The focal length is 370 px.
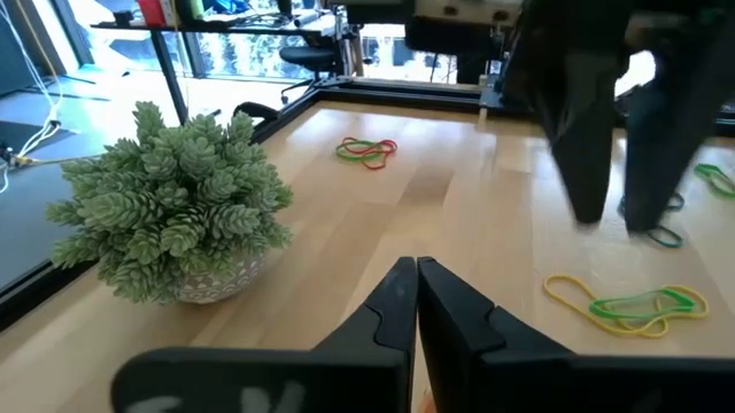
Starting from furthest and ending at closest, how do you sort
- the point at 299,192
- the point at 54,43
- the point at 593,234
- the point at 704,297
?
the point at 54,43 > the point at 299,192 > the point at 593,234 > the point at 704,297

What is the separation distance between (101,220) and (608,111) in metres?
0.24

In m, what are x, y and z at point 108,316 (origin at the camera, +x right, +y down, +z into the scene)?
(-0.205, 0.083, 0.288)

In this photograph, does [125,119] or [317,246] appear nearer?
[317,246]

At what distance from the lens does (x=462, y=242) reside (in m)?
0.35

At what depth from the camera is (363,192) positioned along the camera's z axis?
43.5cm

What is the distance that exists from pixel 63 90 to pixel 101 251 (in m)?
4.54

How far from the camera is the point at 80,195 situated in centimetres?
22.1

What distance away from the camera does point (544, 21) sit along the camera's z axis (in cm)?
12.5

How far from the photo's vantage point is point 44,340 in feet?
0.89

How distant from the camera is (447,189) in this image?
0.44 meters

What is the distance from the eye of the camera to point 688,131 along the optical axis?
4.73 inches

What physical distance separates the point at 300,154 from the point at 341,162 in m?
0.07

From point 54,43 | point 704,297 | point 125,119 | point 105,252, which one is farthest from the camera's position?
point 54,43

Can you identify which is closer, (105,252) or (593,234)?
(105,252)

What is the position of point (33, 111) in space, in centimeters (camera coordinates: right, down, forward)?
(-289.3, -84.6, 316.2)

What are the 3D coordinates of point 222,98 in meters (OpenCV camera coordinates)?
(-1.382, -1.045, 3.444)

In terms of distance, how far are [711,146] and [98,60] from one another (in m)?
4.72

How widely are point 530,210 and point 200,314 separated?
0.33m

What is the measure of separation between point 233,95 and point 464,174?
11.495 feet

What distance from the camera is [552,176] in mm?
457

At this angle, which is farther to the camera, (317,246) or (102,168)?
(317,246)

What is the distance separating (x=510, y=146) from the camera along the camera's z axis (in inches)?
20.96
